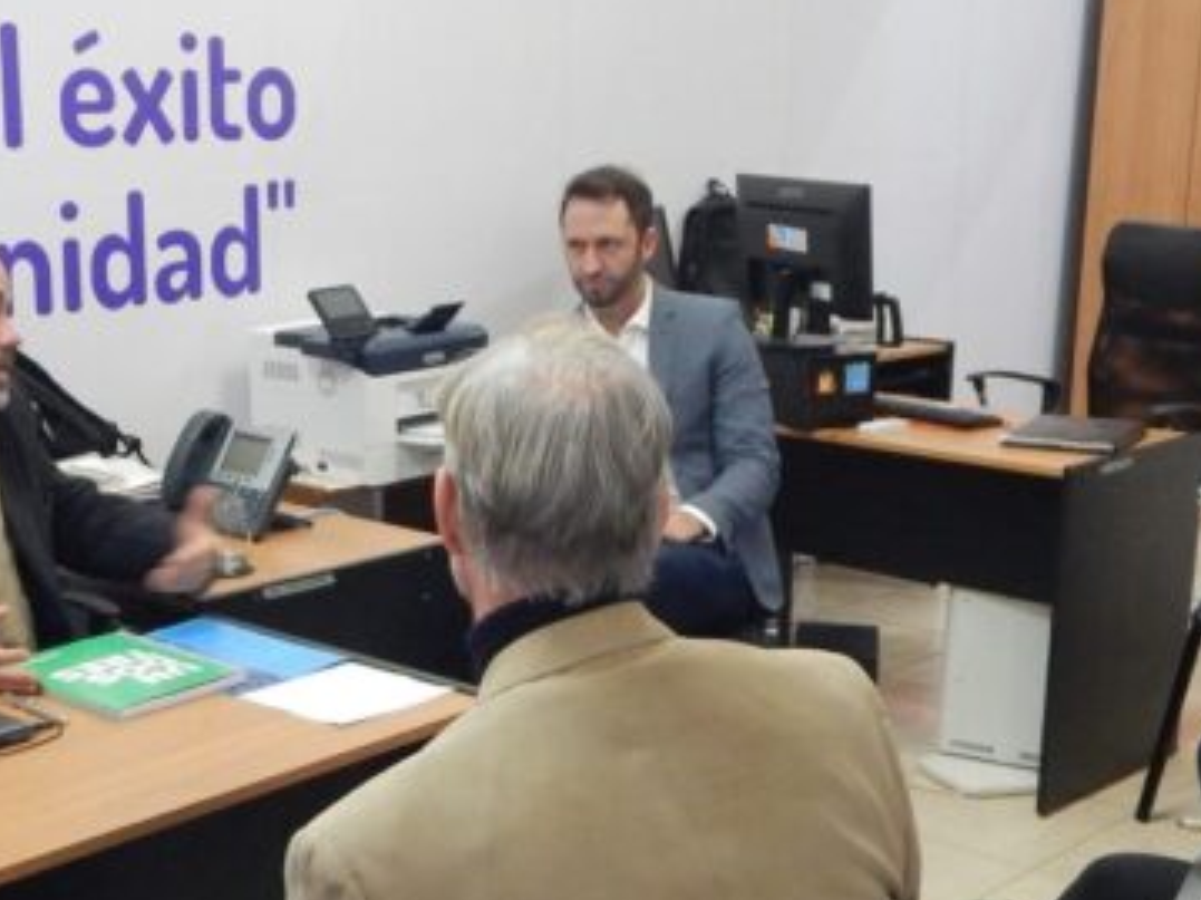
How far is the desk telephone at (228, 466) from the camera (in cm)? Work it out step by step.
Edges: (172, 448), (285, 491)
True size parallel to the image plane ≈ 21.6 cm
Size in the image = √((285 - 172)² + (491 - 448)²) = 121 px
Focal length ≈ 1870 px
Distance from the camera = focal length × true size / size in the image = 1870 × 21.6 / 121 = 333.8 cm
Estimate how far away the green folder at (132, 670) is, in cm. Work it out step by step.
Edges: (29, 664), (235, 676)
True size parallel to the image plane ≈ 27.6 cm
Size in the image = √((235 - 29)² + (676 - 664)²) = 206 px
Distance from the camera = focal length × true size / size in the image = 1870 × 27.6 / 206 = 250.5 cm
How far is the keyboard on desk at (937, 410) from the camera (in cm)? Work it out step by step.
Edges: (873, 403), (1002, 422)
True size parallel to the image plane ≈ 30.9 cm
Size in the image = √((1002 - 873)² + (422 - 403)²) = 130 px
Distance from the camera = focal length × true size / size in the image = 1870 × 30.9 / 130 = 444.5 cm
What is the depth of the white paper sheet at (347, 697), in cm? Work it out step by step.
Edges: (243, 699), (452, 690)
True size parallel to the image plane ≈ 27.4 cm
Size in the image = √((452 - 243)² + (699 - 690)²) = 209 px
Distance from the camera = focal length × true size / size in the image = 1870 × 27.4 / 209 = 245.2 cm
